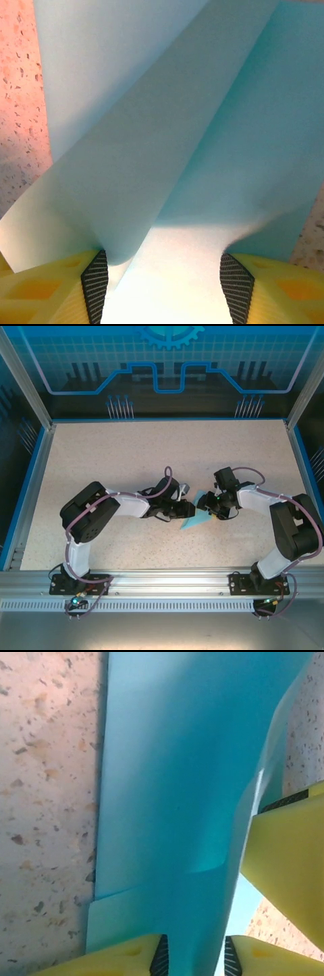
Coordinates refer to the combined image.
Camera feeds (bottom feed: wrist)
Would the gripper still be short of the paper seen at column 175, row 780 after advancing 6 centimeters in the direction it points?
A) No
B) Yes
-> A
